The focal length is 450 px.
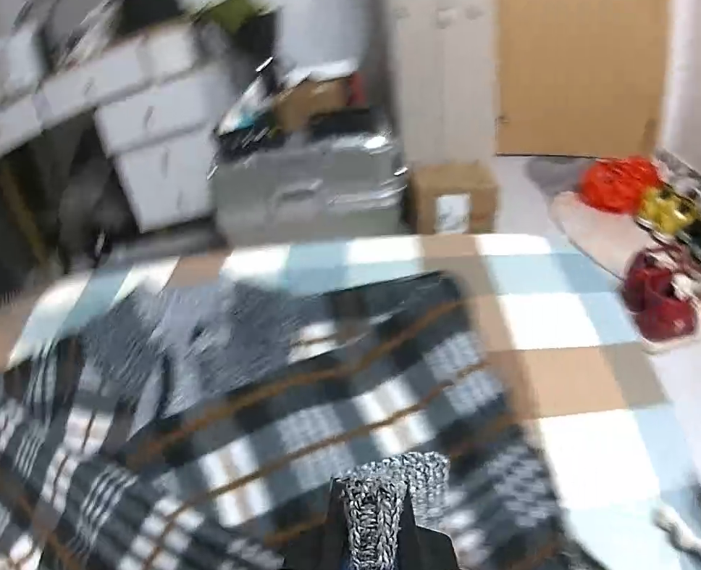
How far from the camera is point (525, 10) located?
1.26 metres

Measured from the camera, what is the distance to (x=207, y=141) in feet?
3.74

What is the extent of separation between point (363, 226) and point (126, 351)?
770 mm

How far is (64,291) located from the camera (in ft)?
1.42

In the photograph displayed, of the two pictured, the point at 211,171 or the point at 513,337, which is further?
the point at 211,171

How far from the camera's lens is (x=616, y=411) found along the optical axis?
0.23 metres

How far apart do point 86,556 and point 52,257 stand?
5.279 ft

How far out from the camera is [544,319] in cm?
29.5

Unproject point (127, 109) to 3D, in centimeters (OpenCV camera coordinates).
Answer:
(-60.1, -50.6, 104.6)

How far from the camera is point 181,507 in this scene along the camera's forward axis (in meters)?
0.20

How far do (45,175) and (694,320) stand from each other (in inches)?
83.96

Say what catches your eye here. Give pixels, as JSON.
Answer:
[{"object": "grey knit cuff", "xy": [379, 518]}]

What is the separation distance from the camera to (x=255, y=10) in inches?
41.53

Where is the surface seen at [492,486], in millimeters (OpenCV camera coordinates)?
(66, 92, 184)

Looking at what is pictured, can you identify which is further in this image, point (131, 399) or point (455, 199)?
point (455, 199)

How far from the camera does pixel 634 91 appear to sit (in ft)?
4.53

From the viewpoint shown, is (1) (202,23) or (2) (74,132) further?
(2) (74,132)

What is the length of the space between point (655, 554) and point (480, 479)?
0.350 feet
